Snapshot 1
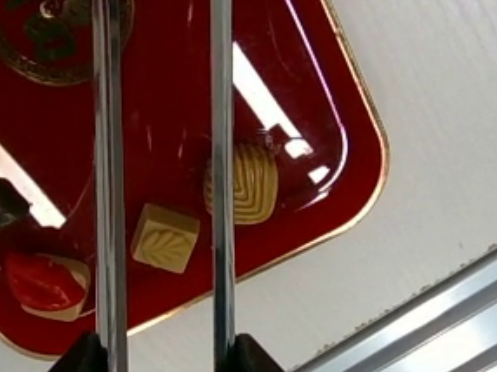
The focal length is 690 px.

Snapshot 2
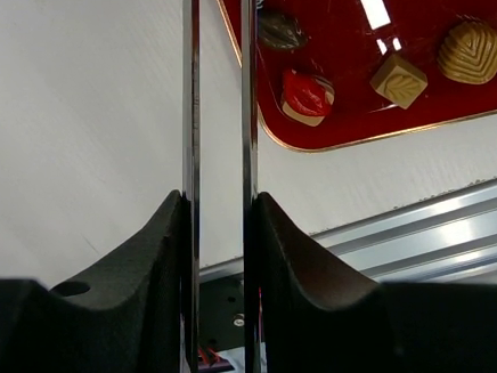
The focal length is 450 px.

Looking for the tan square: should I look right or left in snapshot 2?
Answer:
right
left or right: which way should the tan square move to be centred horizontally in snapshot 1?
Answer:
right
